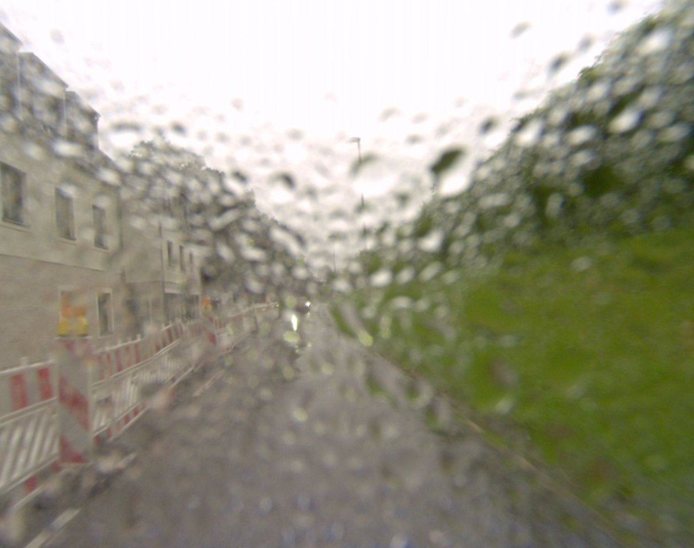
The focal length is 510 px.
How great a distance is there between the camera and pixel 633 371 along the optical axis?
533cm

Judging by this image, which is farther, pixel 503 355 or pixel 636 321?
pixel 503 355

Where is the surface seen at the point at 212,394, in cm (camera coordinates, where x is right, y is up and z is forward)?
(-242, -213, 872)

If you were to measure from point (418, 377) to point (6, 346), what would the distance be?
8.81 meters

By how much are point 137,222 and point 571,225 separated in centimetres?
1852

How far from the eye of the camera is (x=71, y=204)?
14.2m

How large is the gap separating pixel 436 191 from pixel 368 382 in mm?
14352

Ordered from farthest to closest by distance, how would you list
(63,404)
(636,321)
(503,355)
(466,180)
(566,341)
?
(466,180)
(503,355)
(566,341)
(636,321)
(63,404)

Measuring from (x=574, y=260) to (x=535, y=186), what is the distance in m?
3.76

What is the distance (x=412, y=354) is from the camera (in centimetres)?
1087

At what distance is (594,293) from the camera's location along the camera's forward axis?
7.83 m

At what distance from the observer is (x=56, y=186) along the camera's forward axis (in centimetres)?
1324

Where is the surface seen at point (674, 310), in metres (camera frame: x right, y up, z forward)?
(3.61, -0.43, 6.04)

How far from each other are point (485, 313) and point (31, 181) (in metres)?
11.1

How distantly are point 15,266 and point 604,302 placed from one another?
38.4ft

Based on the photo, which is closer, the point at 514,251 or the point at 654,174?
the point at 654,174

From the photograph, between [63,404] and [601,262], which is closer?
[63,404]

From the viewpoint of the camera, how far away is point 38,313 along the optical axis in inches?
464

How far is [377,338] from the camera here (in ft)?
51.4

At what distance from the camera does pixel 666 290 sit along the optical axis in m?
6.53

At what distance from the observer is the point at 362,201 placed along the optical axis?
22686 millimetres

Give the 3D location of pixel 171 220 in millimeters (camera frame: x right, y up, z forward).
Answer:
(-8757, 2618, 24497)

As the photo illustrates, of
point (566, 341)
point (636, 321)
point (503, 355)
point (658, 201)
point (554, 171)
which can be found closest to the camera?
point (636, 321)
